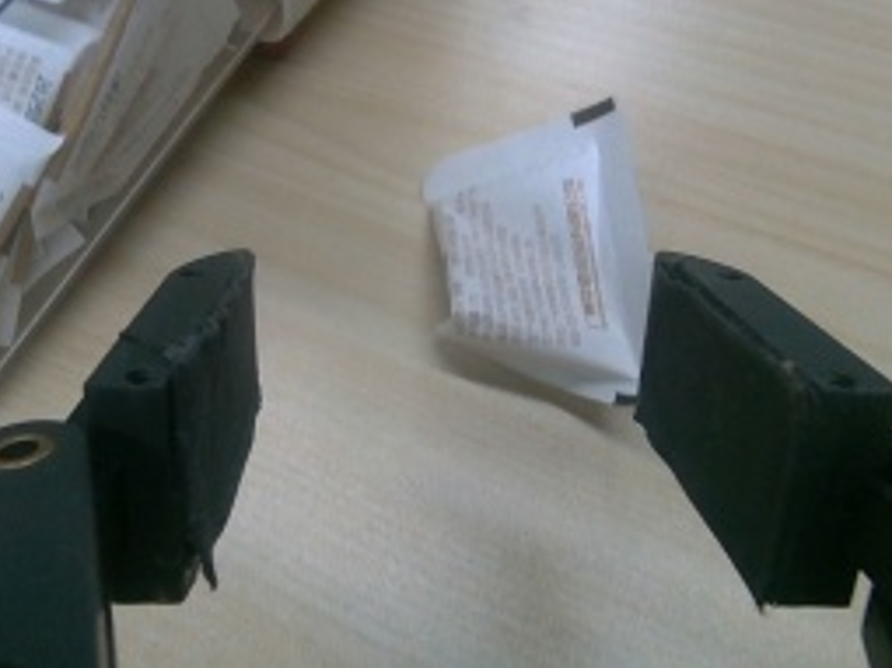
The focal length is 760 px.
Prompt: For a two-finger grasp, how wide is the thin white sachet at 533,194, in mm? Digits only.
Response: 41

